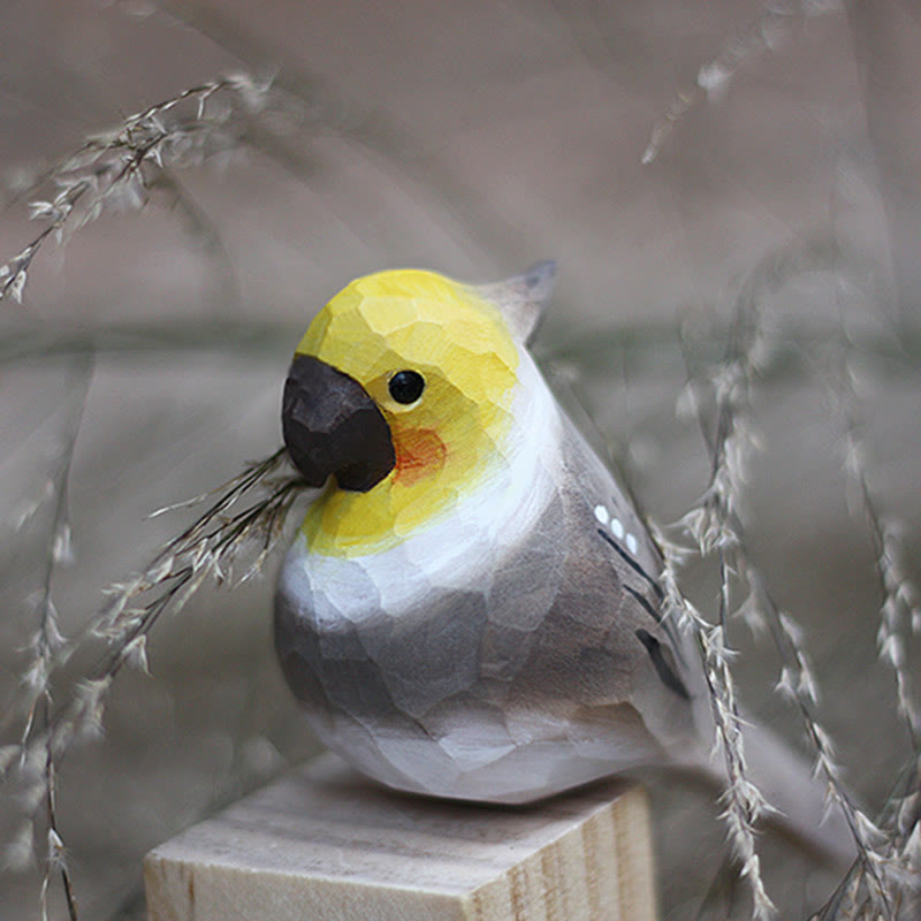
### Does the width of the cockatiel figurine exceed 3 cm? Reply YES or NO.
YES

